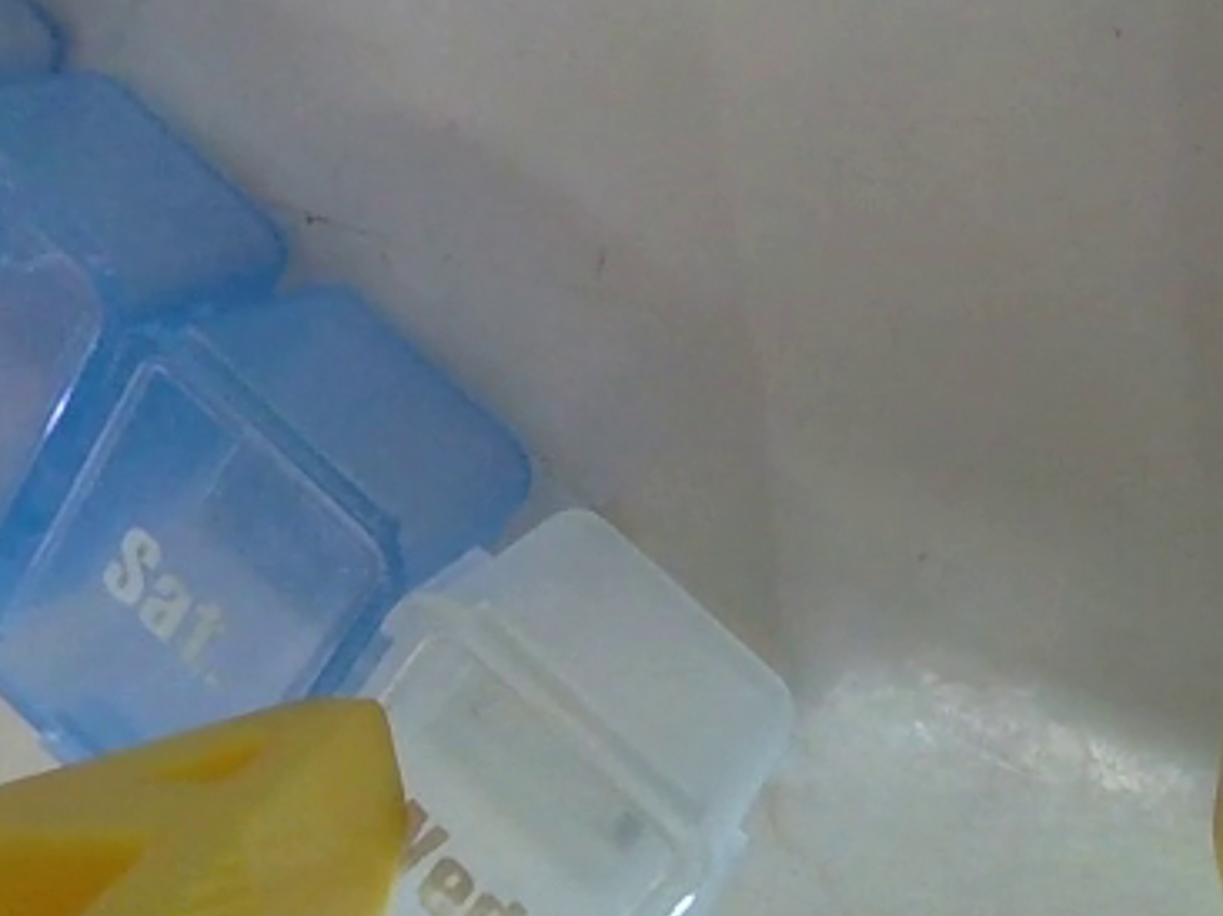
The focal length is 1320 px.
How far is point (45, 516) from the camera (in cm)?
9.9
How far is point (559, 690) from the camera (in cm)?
9.2
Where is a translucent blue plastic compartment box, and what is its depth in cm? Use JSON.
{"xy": [285, 469], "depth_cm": 9.2}
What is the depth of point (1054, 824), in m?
0.103
